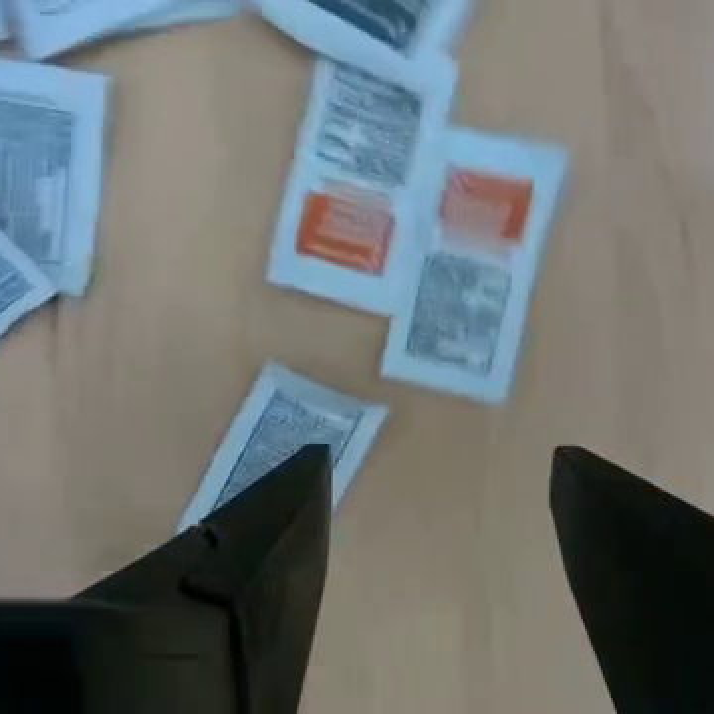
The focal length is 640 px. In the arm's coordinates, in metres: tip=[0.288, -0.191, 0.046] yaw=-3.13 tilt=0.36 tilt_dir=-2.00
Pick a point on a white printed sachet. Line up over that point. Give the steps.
White printed sachet: at (457, 330)
Going straight down, the gripper lands at: (383, 444)
Gap right in the image ~ 0.016 m
Gap up in the image ~ 0.025 m
Image right, in the arm's axes = (cos(yaw), sin(yaw)) = (cos(-3.13), sin(-3.13)) = (-1.000, -0.012)
Image up, in the arm's axes = (-sin(yaw), cos(yaw)) = (0.012, -1.000)
Move = gap right * image right + gap up * image up = 0.016 * (-1.000, -0.012) + 0.025 * (0.012, -1.000) = (-0.016, -0.025) m
Goal = tip + move = (0.288, -0.191) + (-0.016, -0.025) = (0.272, -0.216) m
Length of the move = sqrt((-0.016)**2 + (-0.025)**2) = 0.030 m
Lined up already (within 0.02 m)? 0.030 >= 0.02, so no
